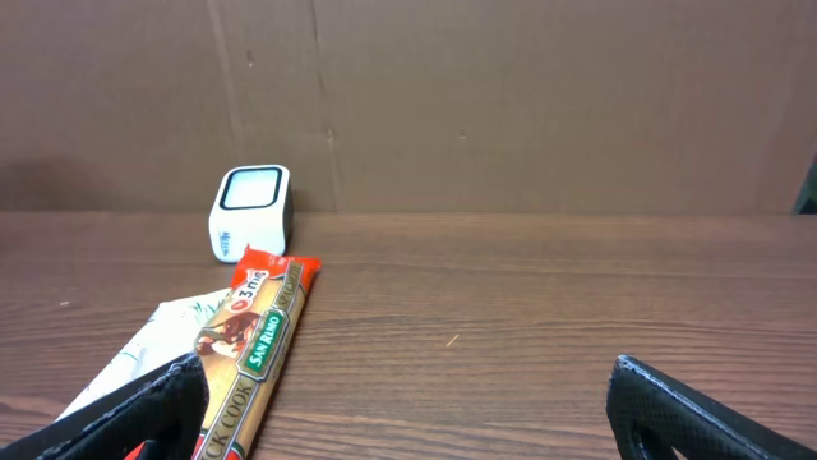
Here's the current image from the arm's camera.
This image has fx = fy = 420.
* **the packet located at (x=245, y=336) range from camera:** 334 millimeters.
* **the packet located at (x=245, y=336) left/right from fingers:** Left by 130 millimeters.
